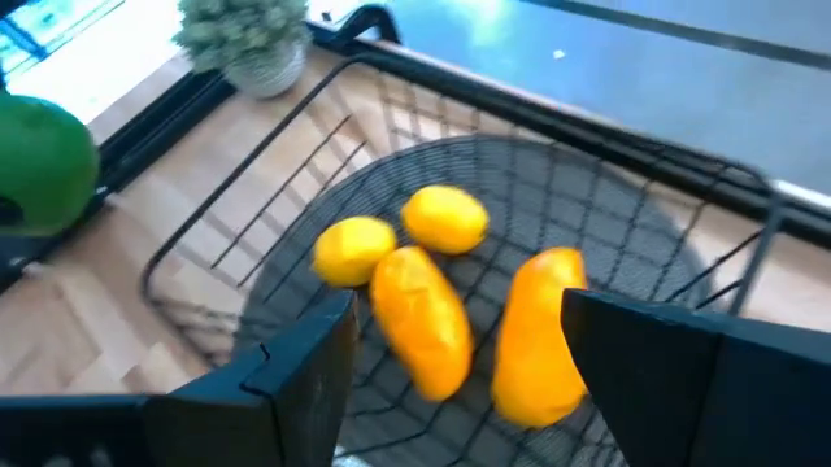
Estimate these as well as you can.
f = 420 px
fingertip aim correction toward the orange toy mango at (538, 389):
Right by 0.055 m / down by 0.112 m.
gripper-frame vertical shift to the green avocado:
Up by 0.029 m.
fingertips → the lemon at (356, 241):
0.227 m.
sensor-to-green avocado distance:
0.173 m.
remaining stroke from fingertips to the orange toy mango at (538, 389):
0.098 m.
